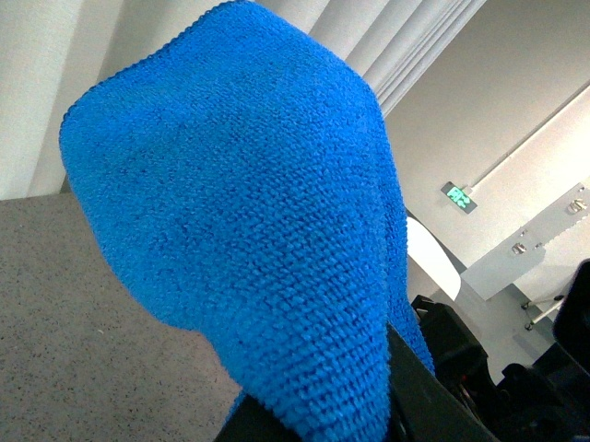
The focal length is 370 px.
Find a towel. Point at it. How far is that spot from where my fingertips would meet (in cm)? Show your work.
Where the fingertips would meet: pixel (327, 303), depth ≈ 10.2 cm
Towel: pixel (258, 231), depth ≈ 7.4 cm
Ahead = object depth - fingertip depth = 7.4 - 10.2 = -2.8 cm
Right of the fingertips ≈ -1.6 cm
Down from the fingertips ≈ -2.0 cm
Distance = sqrt(ahead^2 + right^2 + down^2) = sqrt((-2.8)^2 + (-1.6)^2 + (-2.0)^2) = 3.8 cm
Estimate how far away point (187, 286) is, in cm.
7.4
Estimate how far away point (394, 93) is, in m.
0.969
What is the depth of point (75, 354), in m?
0.375
